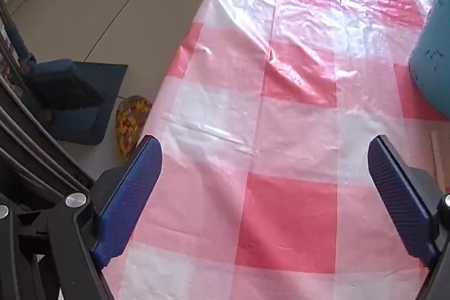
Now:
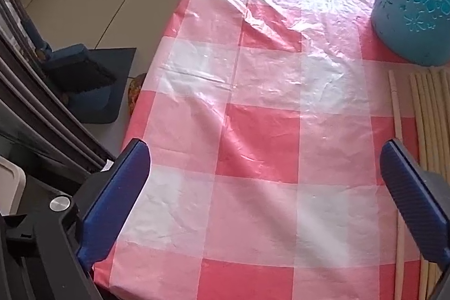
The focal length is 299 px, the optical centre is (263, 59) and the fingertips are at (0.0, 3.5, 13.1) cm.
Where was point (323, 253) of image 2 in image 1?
out of view
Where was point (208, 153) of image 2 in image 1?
[225, 237]
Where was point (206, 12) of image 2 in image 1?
[221, 48]
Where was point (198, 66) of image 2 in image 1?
[211, 120]
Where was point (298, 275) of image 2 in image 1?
out of view
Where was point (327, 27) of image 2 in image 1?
[364, 77]
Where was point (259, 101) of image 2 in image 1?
[288, 171]
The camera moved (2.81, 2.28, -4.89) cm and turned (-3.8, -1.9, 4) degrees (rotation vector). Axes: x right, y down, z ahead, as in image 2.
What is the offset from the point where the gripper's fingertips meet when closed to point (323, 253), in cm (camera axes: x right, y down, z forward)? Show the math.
Match in image 1: out of view, so can't triangulate
Depth ≈ 15.1 cm
Right of the camera ≈ 3.6 cm
Down from the camera ≈ 11.8 cm
From the fingertips = (right, down, depth) - fingertips = (3.6, 11.8, 15.1) - (0.0, 3.5, 13.1) = (3.6, 8.3, 2.0) cm
Between the fingers? no
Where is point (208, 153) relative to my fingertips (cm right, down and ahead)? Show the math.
Match in image 1: (225, 237)
Lens distortion: too large to triangulate
Depth ≈ 19.2 cm
Right of the camera ≈ -3.7 cm
Down from the camera ≈ 6.3 cm
From the fingertips = (right, down, depth) - fingertips = (-3.7, 6.3, 19.2) - (0.0, 3.5, 13.1) = (-3.7, 2.8, 6.1) cm
Between the fingers? no
